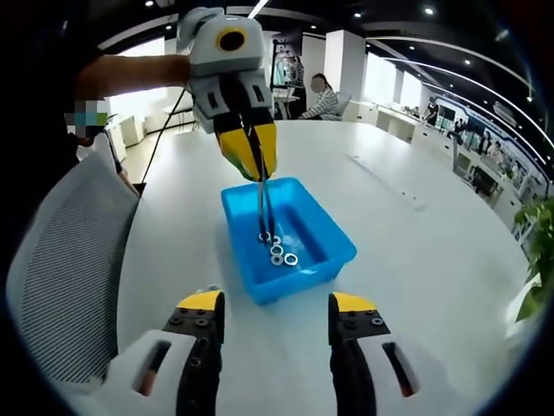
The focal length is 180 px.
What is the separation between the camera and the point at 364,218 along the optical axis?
0.30 metres

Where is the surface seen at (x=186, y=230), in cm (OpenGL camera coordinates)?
(-14.8, -2.9, -26.6)

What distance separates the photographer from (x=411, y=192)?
386 millimetres

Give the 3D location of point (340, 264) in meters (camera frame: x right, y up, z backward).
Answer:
(0.063, -0.054, -0.174)

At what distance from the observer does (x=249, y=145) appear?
0.14 meters

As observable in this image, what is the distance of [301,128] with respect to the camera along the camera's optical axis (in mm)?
732

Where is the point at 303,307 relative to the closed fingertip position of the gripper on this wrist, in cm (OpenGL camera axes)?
(2.3, -4.5, -5.9)

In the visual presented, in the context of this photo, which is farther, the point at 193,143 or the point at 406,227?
the point at 193,143

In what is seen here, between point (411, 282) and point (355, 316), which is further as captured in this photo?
point (411, 282)

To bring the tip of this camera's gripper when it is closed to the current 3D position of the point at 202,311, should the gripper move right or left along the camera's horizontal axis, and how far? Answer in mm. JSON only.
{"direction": "left", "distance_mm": 44}

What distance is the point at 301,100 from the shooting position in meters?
2.19

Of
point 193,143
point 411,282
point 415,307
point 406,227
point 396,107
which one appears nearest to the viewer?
point 415,307

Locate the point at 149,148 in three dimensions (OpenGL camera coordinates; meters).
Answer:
(-2.434, 1.184, -2.654)

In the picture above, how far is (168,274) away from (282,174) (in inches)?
12.07

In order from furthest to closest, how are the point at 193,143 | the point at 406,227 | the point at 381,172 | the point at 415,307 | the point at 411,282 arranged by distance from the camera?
the point at 193,143, the point at 381,172, the point at 406,227, the point at 411,282, the point at 415,307

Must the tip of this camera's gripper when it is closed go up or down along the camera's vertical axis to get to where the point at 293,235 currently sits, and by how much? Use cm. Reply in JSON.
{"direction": "up", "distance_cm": 2.7}

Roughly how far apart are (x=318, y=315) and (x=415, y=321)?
0.14 meters

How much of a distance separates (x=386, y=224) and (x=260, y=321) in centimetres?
26.3

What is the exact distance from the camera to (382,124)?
2.62 metres

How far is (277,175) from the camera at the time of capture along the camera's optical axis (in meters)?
0.40

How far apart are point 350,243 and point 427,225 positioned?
0.837 ft

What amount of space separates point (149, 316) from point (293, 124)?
86.4 cm

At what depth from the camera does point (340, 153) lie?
530 mm

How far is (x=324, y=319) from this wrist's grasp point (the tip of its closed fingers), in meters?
0.09

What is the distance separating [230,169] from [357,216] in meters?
0.30

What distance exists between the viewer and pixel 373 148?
0.61m
